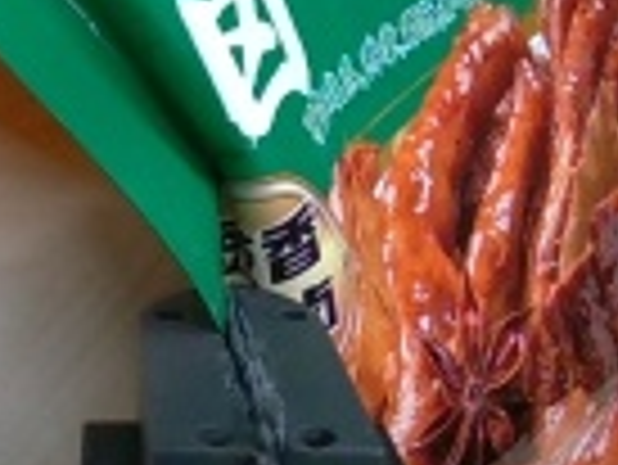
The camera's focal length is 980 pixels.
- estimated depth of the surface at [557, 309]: 13 cm
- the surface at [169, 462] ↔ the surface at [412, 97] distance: 7 cm
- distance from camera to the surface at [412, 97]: 13 cm
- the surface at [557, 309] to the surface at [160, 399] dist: 6 cm
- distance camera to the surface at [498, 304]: 13 cm
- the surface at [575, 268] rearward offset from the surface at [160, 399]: 5 cm
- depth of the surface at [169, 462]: 8 cm
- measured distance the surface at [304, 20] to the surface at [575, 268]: 5 cm
